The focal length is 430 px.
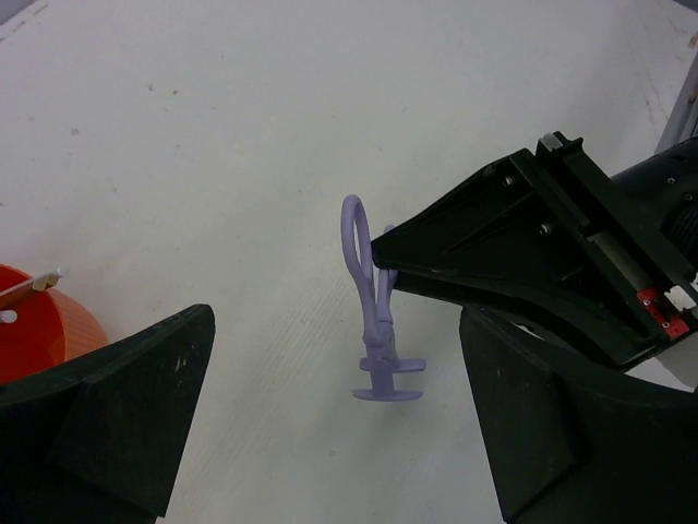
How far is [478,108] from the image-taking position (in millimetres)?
493

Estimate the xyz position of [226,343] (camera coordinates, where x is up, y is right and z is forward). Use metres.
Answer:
(-0.067, -0.111, 0.375)

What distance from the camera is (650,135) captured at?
1.654 feet

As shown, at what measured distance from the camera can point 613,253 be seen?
169mm

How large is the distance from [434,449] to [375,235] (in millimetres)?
203

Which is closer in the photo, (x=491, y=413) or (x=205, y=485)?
(x=491, y=413)

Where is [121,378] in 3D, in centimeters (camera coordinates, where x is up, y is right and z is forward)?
(-2.4, -4.9, 9.0)

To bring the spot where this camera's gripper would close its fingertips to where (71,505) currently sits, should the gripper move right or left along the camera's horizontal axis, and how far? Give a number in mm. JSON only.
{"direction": "left", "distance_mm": 45}

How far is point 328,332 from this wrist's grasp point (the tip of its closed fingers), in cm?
24.3

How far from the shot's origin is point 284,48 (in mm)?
496

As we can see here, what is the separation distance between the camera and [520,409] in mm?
99

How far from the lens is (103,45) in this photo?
471 millimetres

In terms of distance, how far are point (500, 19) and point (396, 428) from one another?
51.8cm

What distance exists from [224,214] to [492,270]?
0.301m

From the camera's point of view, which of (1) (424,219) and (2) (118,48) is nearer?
(1) (424,219)

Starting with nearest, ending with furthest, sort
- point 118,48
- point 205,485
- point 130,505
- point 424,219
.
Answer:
point 130,505 < point 424,219 < point 205,485 < point 118,48

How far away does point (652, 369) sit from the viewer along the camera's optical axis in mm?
394

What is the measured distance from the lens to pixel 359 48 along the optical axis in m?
0.507

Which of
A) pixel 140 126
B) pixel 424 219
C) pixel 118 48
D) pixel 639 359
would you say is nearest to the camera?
pixel 639 359

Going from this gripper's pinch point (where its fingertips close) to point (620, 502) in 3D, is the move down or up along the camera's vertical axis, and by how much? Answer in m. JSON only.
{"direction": "down", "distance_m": 0.021}

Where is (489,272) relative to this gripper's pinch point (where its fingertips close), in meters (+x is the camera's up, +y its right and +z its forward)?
(0.014, 0.066, 0.037)

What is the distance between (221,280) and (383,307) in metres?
0.238

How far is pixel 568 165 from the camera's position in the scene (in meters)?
0.179

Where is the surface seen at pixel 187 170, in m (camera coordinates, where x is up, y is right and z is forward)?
(0.098, -0.167, 0.429)

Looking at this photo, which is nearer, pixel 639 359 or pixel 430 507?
pixel 639 359

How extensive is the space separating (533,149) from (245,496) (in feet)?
1.487

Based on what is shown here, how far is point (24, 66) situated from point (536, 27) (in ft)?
1.987
